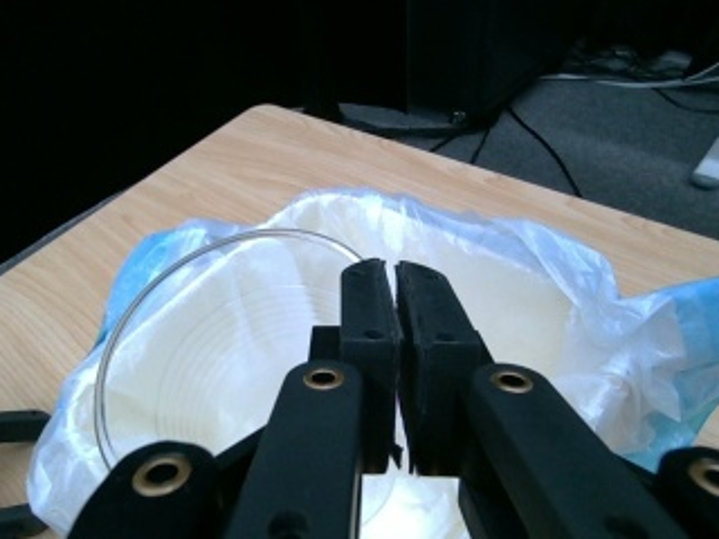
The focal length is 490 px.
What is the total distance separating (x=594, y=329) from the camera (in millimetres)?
159

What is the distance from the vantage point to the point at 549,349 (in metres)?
0.188

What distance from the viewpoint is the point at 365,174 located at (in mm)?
489

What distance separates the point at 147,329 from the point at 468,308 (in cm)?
13.7

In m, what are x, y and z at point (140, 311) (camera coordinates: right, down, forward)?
(-0.094, 0.018, 0.206)

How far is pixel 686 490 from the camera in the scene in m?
0.054

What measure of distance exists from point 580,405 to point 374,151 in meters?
0.403

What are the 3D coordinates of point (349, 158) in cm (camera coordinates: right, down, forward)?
(-1.1, -11.7, 51.2)

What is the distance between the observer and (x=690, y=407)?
6.38 inches

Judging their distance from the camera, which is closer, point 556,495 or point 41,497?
point 556,495

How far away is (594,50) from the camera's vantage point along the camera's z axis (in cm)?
189.3

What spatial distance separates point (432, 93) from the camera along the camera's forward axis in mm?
1646

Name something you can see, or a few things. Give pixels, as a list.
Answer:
- clear round disc (198,337)

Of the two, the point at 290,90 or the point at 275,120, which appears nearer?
the point at 275,120

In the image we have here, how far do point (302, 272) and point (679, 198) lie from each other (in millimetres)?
1409

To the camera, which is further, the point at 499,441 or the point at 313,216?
the point at 313,216

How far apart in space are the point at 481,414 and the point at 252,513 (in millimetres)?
34

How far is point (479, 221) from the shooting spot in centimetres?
20.1
